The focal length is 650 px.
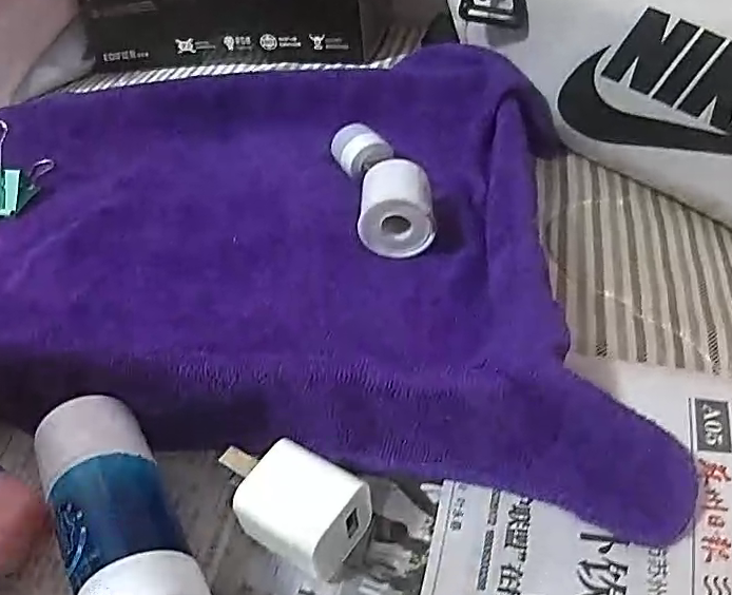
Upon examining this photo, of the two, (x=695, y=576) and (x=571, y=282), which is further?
(x=571, y=282)

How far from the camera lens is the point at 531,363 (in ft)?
0.565

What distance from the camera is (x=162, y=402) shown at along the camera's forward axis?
0.618ft

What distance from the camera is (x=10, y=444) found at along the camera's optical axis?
211 millimetres

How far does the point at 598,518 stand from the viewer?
0.173 m

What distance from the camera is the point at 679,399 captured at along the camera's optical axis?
20.3cm

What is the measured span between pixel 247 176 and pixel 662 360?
0.679 ft

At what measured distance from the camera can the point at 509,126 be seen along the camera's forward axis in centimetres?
28.2

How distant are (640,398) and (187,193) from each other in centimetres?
22.4

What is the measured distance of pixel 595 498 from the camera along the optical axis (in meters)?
0.172

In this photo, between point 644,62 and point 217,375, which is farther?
point 644,62

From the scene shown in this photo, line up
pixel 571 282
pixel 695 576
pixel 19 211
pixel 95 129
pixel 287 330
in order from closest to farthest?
pixel 695 576 → pixel 287 330 → pixel 571 282 → pixel 19 211 → pixel 95 129

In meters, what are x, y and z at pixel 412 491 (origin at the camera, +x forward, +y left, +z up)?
(0.190, -0.015, -0.058)

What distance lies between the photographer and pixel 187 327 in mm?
242

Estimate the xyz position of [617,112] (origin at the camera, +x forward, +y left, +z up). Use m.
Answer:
(0.282, -0.117, 0.091)

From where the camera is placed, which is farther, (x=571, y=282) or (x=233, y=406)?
(x=571, y=282)

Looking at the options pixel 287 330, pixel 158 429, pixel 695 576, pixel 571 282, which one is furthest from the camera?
pixel 571 282

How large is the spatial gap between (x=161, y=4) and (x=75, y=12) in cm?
8.0

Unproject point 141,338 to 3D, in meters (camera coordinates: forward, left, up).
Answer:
(0.239, 0.086, -0.014)

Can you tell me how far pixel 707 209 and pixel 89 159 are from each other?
1.076 feet

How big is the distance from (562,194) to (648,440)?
0.536 feet

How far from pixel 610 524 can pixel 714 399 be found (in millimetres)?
65

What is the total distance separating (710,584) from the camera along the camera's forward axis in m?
0.157
